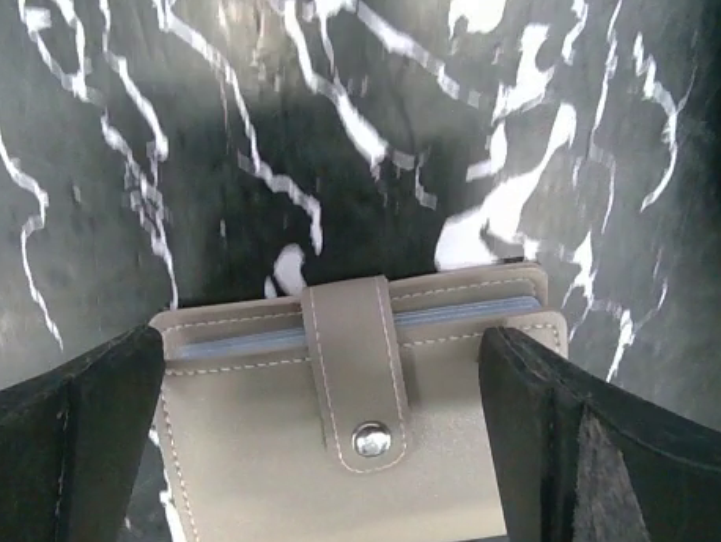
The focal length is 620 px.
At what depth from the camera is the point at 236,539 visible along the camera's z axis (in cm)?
16.3

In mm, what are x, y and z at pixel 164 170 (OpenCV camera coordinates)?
(-47, -24, 146)

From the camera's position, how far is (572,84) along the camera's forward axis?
0.141 metres

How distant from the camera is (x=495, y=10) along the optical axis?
13.4 centimetres

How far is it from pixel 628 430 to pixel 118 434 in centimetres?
9.0

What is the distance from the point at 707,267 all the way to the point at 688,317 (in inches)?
0.59

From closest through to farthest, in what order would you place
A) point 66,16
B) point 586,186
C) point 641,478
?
point 641,478, point 66,16, point 586,186

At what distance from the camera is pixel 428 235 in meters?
0.156

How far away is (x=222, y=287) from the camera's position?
0.159 metres

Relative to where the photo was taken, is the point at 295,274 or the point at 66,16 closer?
the point at 66,16

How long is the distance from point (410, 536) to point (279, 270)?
0.259ft

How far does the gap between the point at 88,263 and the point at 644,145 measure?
0.140m

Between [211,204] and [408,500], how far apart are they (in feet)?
0.296

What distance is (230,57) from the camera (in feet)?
0.446

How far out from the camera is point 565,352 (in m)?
0.154

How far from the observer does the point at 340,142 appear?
0.476 ft

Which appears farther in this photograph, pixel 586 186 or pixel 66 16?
pixel 586 186

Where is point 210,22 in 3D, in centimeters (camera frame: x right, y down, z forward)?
(-3.3, -5.4, 13.3)

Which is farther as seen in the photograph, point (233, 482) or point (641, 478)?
point (233, 482)

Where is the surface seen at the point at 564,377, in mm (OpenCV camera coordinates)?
(34, 18, 104)

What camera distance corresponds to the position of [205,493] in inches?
6.27

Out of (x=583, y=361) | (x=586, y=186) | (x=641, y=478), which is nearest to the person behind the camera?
(x=641, y=478)

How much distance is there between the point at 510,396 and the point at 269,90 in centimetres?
8.4
